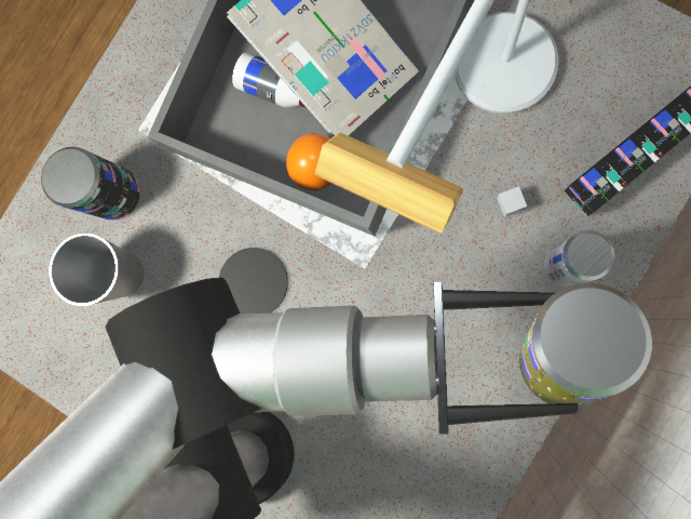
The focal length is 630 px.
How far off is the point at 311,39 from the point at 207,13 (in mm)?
136

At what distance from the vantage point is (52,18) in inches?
73.92

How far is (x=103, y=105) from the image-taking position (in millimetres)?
896

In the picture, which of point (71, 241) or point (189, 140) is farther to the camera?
point (189, 140)

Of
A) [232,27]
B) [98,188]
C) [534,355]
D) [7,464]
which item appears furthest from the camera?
[7,464]

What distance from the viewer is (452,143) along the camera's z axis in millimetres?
816

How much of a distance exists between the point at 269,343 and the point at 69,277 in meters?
0.490

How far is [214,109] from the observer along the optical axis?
86.6cm

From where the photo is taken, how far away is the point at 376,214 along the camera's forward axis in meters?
0.760

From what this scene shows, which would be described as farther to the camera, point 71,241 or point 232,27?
point 232,27

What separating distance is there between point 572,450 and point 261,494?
1.697ft

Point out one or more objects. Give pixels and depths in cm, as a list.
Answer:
- cup (93,270): 85.4 cm
- can (90,184): 76.8 cm
- book (326,55): 78.9 cm
- block (512,201): 77.2 cm

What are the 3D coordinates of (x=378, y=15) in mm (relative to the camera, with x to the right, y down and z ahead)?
(44, -324, 843)

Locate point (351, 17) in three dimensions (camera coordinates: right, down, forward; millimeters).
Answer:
(8, -301, 793)

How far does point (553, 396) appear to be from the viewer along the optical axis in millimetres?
408

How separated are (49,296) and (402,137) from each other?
0.665 m

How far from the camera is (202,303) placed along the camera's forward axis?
435 millimetres

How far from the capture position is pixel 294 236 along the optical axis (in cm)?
83.8
